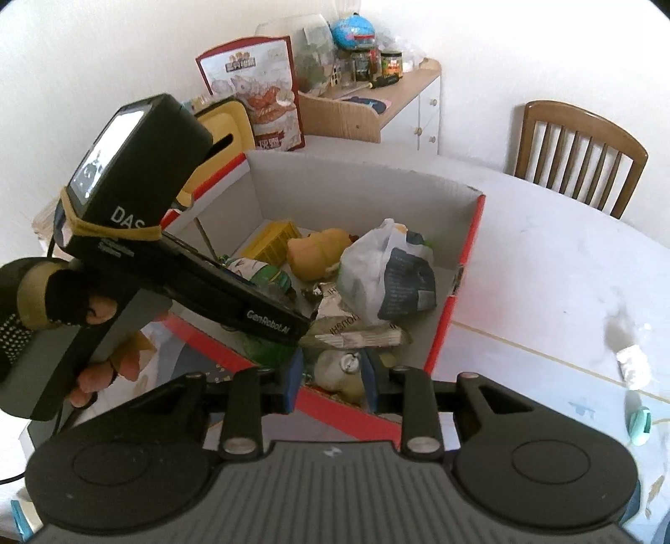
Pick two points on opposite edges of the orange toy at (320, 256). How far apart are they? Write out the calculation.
Actual span ≈ 4.7 cm
Edges: (314, 233), (326, 276)
Span in the image = sqrt((326 - 314)^2 + (276 - 233)^2) = 45 px
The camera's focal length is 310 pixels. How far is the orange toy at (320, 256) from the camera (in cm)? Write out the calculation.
Distance from the camera = focal length * actual span / span in the image = 310 * 4.7 / 45 = 32.4 cm
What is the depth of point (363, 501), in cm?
4.2
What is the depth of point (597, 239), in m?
0.33
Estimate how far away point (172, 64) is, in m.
0.44
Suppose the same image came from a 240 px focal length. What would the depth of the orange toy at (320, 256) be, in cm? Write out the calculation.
Distance from the camera = focal length * actual span / span in the image = 240 * 4.7 / 45 = 25.1 cm
